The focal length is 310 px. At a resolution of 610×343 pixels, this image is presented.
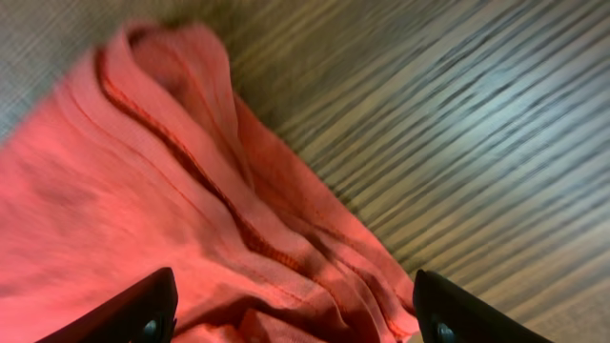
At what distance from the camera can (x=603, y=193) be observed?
0.124 metres

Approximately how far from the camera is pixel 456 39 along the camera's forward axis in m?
0.097

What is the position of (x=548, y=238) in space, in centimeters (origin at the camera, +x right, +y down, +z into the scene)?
(10.6, 2.9, 13.1)

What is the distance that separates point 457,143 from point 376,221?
0.136 feet

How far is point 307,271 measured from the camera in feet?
0.399

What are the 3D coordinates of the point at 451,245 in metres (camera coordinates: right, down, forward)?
(0.062, 0.031, 0.129)

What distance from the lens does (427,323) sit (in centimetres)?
8.7

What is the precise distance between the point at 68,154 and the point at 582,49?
170 mm

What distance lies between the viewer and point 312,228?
0.390ft

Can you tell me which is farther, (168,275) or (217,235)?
(217,235)

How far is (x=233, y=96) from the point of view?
0.097 meters

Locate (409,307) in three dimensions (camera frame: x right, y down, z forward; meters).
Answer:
(0.045, 0.058, 0.130)

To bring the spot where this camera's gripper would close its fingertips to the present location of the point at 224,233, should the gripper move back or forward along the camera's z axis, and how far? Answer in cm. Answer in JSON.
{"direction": "forward", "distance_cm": 1.8}

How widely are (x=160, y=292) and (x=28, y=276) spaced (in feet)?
0.237

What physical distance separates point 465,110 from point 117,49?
11.2 centimetres

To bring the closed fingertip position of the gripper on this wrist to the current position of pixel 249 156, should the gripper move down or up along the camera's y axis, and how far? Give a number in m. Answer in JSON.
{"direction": "up", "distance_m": 0.040}

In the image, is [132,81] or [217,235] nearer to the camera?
[132,81]

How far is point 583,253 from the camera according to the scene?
0.136 metres

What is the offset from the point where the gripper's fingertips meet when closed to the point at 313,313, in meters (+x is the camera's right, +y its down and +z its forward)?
(0.005, 0.024, 0.032)

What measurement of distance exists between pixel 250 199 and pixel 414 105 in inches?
2.55

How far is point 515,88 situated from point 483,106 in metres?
0.012

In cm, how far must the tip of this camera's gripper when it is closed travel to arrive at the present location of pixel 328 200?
3.3

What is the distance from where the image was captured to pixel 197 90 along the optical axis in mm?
93

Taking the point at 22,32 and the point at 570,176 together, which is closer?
the point at 22,32

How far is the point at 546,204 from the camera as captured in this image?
0.124m
